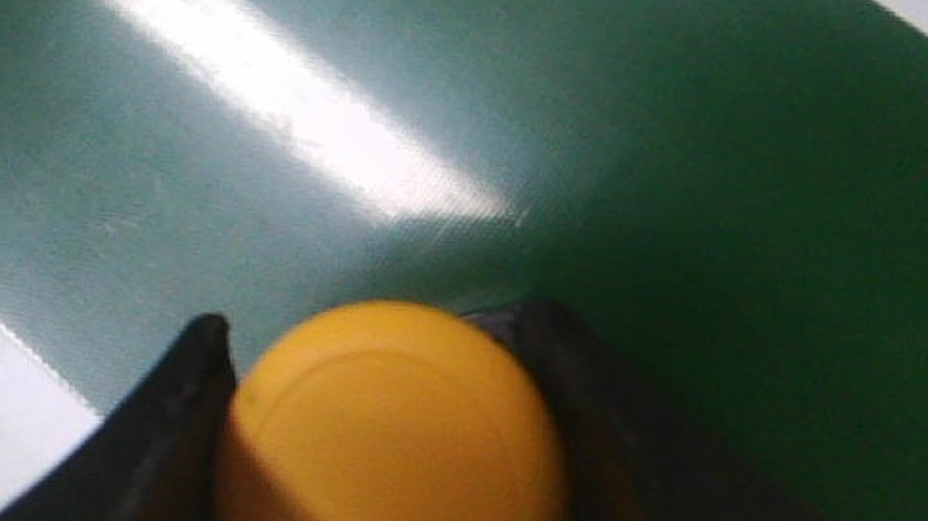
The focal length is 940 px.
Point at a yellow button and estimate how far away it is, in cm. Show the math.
Pixel: (390, 460)
Edge pixels: (219, 454), (560, 454)
Apparent size = 560 - 219 = 341 px
Real size ≈ 3.5 cm
Distance = focal length · real size / apparent size = 940 · 3.5 / 341 = 9.6 cm
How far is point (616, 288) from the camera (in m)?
0.172
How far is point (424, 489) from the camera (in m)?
0.093
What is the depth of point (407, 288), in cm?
17.6
